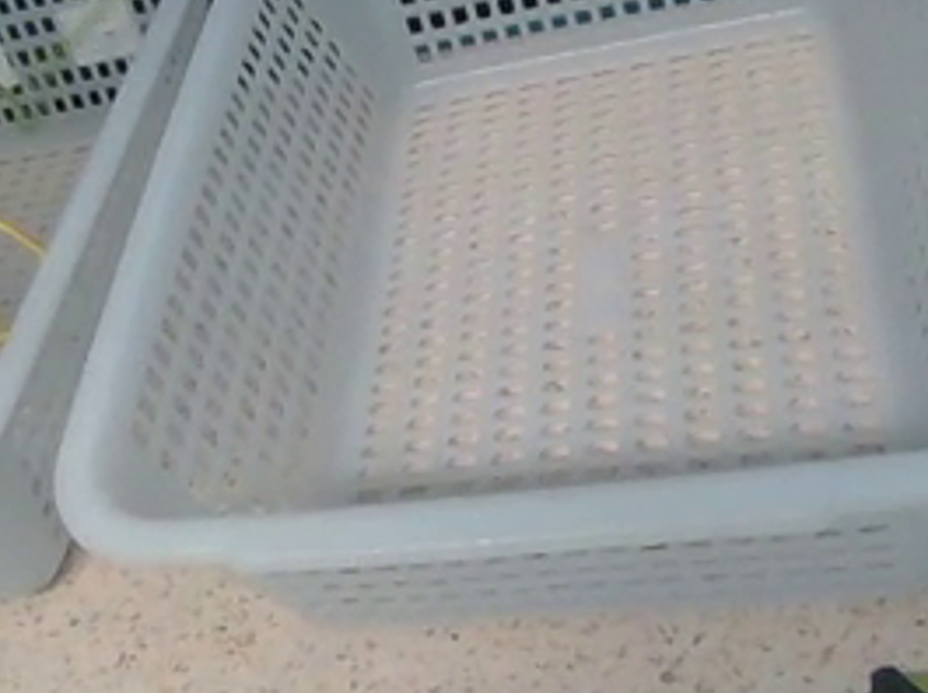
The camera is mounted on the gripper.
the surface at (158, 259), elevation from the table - 10.2cm
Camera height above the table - 36.2cm
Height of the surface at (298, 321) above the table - 3.5cm
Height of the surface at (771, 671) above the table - 0.0cm
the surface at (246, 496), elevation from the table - 4.3cm
